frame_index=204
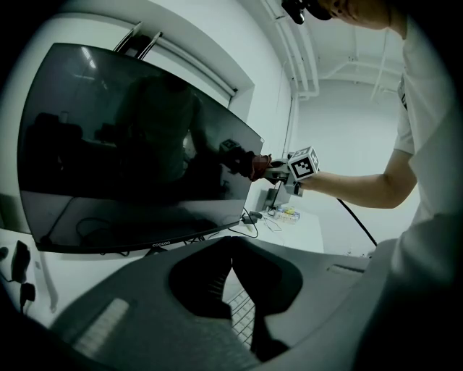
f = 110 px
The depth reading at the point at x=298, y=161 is 27 centimeters.
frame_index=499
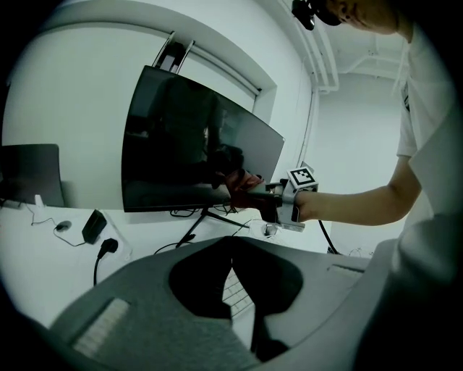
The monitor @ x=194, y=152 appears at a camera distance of 29 centimeters.
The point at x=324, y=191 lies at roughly 151 centimeters from the camera.
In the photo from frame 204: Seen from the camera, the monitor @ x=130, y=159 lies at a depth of 14 centimeters.
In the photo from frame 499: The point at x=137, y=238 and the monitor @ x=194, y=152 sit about 33 centimeters from each other.
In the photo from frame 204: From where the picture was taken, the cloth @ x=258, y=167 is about 37 centimeters away.
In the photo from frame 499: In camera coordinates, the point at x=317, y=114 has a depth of 144 centimeters.
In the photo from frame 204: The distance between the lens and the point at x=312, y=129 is 154 centimeters.
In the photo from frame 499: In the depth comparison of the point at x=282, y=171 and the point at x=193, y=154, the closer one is the point at x=193, y=154.
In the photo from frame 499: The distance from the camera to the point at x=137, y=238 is 26 centimeters.
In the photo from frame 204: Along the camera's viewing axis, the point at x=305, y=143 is 162 centimeters out.
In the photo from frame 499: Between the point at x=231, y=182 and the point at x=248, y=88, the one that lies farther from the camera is the point at x=248, y=88.
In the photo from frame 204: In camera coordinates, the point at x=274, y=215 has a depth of 94 centimeters.
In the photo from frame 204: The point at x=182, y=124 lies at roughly 19 centimeters from the camera.
